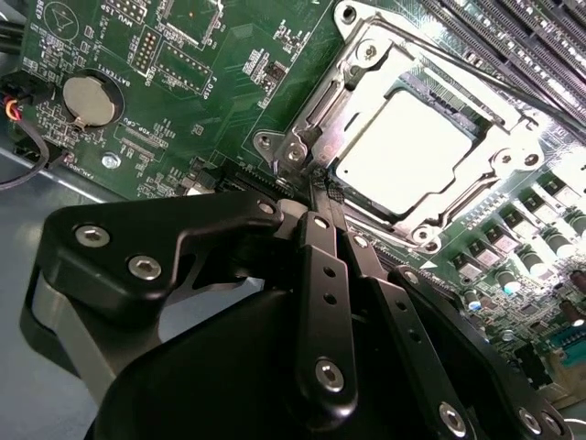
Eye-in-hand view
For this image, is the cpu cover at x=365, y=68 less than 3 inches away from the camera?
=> No
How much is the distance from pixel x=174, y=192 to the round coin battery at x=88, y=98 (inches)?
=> Around 2.0 inches, point to point.
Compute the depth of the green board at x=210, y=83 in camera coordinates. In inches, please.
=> I'd say 5.5 inches.
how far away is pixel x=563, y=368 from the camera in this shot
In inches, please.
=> Close to 8.0 inches.
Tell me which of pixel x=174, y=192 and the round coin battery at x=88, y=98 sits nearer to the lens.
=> The round coin battery at x=88, y=98 is nearer.
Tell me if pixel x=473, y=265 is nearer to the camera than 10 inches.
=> Yes
